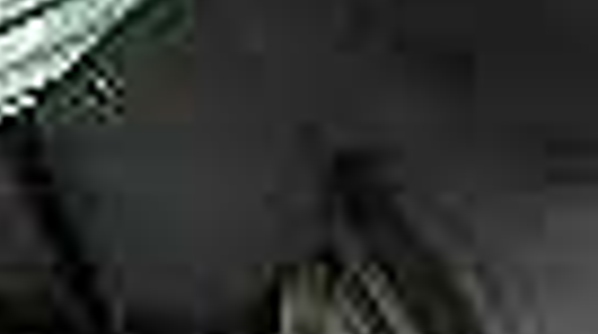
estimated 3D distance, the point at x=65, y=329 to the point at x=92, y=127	15 cm
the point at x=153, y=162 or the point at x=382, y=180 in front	The point at x=382, y=180
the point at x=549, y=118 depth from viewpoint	40 cm
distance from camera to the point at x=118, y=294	54 cm
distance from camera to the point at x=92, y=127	58 cm
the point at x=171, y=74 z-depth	55 cm
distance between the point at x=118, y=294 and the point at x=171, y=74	15 cm
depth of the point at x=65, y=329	52 cm
